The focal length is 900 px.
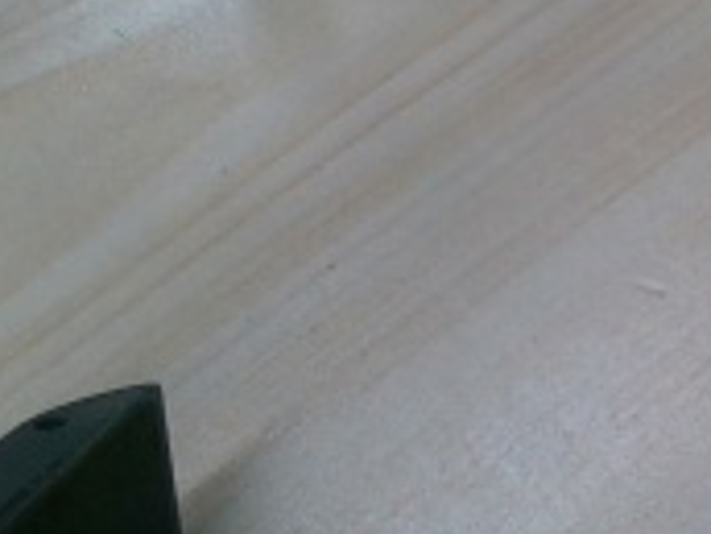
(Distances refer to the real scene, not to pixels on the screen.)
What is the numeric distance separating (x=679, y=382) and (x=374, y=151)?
7.1 cm

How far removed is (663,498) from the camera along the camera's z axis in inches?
4.90

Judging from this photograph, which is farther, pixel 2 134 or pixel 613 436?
pixel 2 134

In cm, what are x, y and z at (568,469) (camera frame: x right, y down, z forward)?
(3.2, 3.0, 13.0)

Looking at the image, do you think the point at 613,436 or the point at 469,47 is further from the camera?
the point at 469,47

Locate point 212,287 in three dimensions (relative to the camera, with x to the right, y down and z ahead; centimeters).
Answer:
(-2.3, 0.4, 16.1)

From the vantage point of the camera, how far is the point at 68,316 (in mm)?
164

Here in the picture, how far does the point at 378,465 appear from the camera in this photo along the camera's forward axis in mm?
136

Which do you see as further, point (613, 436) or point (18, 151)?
point (18, 151)

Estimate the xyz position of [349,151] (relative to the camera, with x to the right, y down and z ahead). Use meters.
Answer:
(0.000, -0.021, 0.172)

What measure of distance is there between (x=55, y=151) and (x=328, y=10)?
0.194 feet

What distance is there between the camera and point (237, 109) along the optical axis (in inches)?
7.08

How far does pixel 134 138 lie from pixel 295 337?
5.5 centimetres

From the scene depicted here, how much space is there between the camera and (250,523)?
136 mm

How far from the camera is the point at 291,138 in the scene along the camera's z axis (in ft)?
0.57

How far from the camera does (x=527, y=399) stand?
0.14 m

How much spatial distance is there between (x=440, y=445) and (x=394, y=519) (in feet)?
0.04

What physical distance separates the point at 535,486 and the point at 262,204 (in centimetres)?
7.3

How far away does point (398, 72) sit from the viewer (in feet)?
0.59

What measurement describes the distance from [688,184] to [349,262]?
61 mm

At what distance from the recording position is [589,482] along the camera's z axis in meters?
0.13
